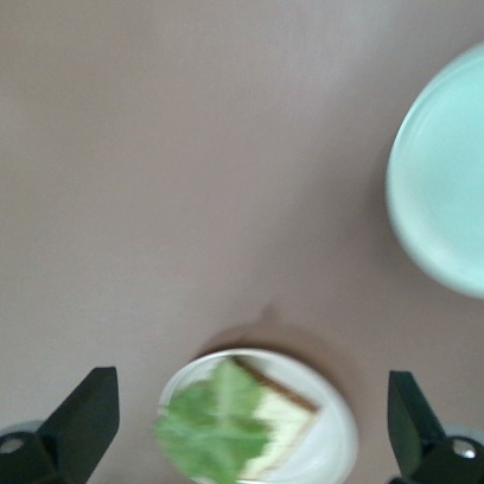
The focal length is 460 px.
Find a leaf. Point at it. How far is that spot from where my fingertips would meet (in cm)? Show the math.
Where the fingertips would meet: pixel (257, 380), depth: about 16.4 cm
Leaf: pixel (209, 433), depth: about 45.7 cm
Forward = object depth - fingertip depth = 45.7 - 16.4 = 29.3 cm
Right of the fingertips: about -6.8 cm
Down from the fingertips: about 16.1 cm
Distance = sqrt(forward^2 + right^2 + down^2) = sqrt(29.3^2 + (-6.8)^2 + 16.1^2) = 34.1 cm
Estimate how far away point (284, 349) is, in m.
0.456
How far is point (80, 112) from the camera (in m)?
0.412
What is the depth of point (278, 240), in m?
0.418
